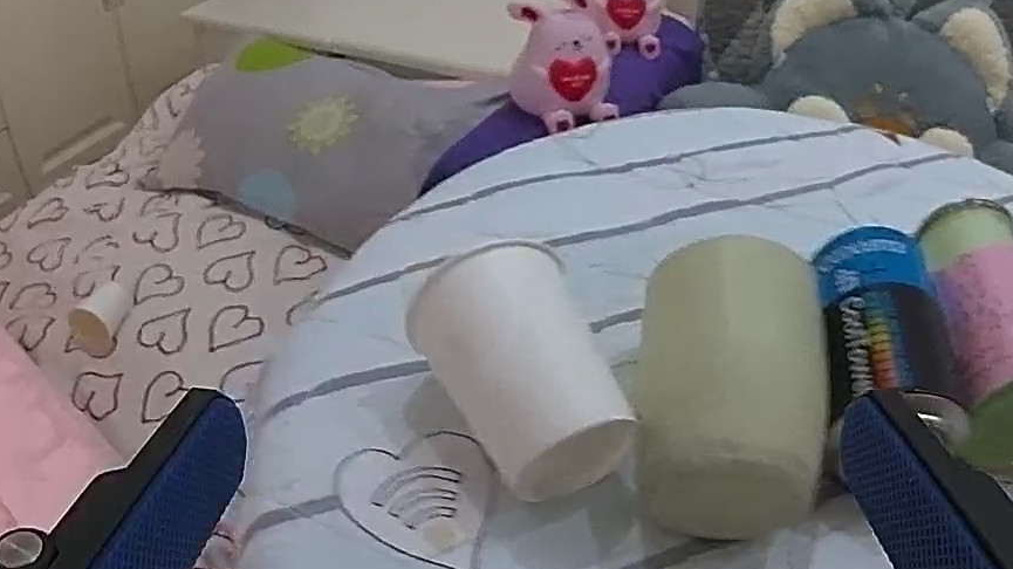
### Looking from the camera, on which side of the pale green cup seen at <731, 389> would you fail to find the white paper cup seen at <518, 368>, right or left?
right

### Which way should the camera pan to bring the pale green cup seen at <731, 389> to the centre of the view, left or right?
right

